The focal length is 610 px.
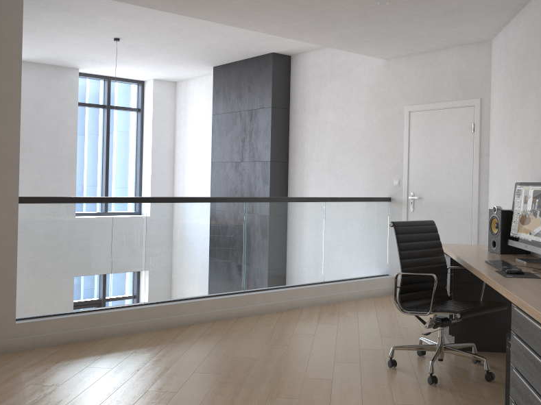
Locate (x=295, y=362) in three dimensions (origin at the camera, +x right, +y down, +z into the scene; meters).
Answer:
(0.18, 1.11, 4.26)

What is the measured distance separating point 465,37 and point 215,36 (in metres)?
3.04

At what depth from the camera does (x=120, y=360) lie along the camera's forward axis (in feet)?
14.0

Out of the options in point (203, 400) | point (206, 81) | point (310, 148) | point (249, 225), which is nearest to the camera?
point (203, 400)

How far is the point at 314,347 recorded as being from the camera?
465 centimetres

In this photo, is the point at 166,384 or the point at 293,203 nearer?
the point at 166,384

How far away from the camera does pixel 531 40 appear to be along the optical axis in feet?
14.9

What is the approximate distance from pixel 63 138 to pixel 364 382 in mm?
7398

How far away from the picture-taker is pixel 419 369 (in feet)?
13.5

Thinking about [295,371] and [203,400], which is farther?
[295,371]

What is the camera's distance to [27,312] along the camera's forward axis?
4.58 meters

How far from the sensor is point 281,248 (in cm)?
601

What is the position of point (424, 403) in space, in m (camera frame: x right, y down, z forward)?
(0.88, 1.15, 3.48)

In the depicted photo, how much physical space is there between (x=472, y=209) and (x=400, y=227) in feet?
7.34

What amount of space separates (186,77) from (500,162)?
20.7ft

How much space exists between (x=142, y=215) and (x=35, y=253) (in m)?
0.88

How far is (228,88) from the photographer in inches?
355

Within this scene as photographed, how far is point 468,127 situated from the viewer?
609 centimetres

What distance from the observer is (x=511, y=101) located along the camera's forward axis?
5123mm

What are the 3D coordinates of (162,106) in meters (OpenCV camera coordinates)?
(-1.90, -1.70, 10.80)

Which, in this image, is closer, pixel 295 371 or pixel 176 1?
pixel 295 371

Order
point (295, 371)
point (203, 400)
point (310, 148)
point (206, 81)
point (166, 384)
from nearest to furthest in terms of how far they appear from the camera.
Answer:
point (203, 400)
point (166, 384)
point (295, 371)
point (310, 148)
point (206, 81)

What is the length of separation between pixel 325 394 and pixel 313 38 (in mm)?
3700
